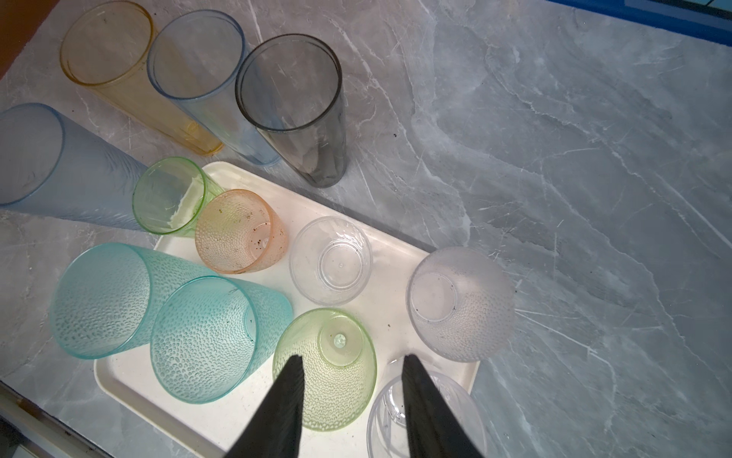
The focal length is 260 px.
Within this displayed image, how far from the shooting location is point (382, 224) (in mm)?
310

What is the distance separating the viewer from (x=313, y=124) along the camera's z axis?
18.6 centimetres

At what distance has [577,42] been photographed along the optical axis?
348 millimetres

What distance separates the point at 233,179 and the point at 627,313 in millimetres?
472

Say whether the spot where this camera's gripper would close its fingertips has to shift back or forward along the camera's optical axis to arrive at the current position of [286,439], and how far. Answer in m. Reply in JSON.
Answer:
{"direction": "back", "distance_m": 0.022}

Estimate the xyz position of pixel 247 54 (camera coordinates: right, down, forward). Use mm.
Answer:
(-89, -126, 208)

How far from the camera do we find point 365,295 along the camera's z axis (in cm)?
29.0

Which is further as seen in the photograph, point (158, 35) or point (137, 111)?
point (137, 111)

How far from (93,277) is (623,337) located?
0.490 metres

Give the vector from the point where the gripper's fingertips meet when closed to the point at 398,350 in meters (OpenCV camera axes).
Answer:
(0.046, 0.079, 0.181)

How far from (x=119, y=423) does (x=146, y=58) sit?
1.156 feet

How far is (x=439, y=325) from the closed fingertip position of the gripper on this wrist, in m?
0.114

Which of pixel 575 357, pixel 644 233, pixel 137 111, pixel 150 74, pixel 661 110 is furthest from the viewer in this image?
pixel 661 110

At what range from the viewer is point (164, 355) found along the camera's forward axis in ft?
0.614

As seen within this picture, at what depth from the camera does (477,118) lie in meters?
0.333

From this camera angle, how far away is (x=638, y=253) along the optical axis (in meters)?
0.284

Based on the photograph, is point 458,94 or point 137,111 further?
point 458,94

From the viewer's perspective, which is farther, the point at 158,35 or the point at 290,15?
the point at 290,15

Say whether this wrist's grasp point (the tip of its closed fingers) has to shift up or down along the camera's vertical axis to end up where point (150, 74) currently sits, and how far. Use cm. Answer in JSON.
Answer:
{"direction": "up", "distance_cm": 16.1}

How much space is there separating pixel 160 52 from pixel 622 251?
496 millimetres

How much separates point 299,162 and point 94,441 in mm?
363

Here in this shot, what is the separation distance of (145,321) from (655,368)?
18.28 inches

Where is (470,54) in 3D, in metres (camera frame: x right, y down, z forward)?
(0.157, -0.214, 0.355)

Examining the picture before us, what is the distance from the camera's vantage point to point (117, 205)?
0.252 metres

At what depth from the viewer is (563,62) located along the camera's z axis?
1.125 ft

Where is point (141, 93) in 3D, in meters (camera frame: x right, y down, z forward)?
(-0.191, -0.105, 0.227)

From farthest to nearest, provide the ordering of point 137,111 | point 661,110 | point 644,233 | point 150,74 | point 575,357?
point 661,110, point 644,233, point 575,357, point 137,111, point 150,74
